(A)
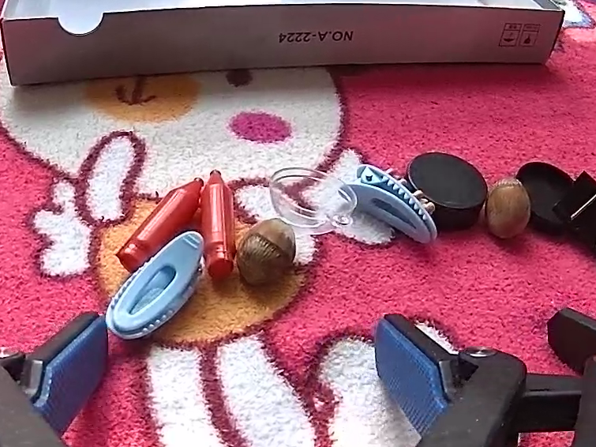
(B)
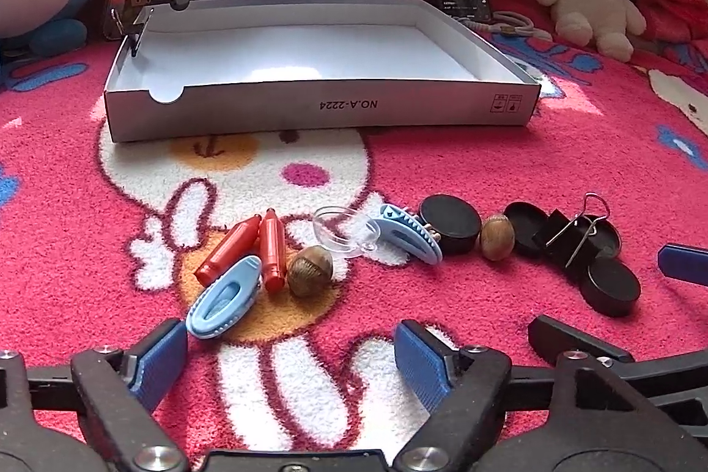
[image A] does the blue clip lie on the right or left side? Left
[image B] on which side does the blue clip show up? Left
